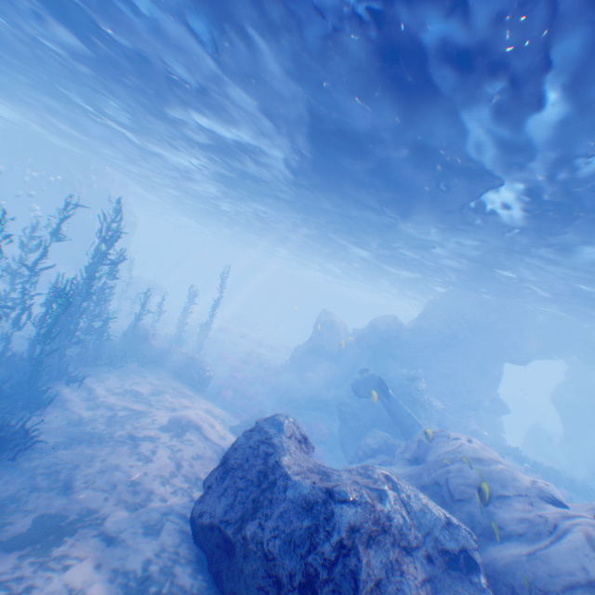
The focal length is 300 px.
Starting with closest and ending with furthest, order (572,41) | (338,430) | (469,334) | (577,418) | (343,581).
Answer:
1. (343,581)
2. (572,41)
3. (338,430)
4. (469,334)
5. (577,418)

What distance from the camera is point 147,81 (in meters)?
11.4

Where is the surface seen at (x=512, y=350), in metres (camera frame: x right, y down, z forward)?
(18.43, 4.50, 25.47)

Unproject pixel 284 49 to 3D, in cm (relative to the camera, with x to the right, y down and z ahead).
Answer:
(-35, -640, 768)

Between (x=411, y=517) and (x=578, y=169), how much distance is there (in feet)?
32.1

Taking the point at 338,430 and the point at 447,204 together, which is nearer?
the point at 447,204

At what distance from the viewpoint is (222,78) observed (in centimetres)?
968

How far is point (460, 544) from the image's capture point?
6.00m

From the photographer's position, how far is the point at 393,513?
18.9 feet

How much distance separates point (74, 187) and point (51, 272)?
7.98 metres

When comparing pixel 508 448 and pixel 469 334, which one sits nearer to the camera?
pixel 508 448

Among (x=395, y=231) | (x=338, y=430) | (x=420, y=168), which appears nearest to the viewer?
(x=420, y=168)

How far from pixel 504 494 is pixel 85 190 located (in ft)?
115

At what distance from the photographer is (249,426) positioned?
15.9m

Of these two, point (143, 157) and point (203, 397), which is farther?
point (143, 157)

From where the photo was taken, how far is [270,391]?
25766 mm

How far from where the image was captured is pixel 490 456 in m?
9.10

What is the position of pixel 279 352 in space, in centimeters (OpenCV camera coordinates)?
(-227, 691, 3719)

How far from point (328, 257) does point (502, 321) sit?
17.7m

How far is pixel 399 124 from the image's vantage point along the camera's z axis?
883 cm

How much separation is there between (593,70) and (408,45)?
3.47 meters

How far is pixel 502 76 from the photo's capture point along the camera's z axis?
6332 mm

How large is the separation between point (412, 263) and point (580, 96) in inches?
701
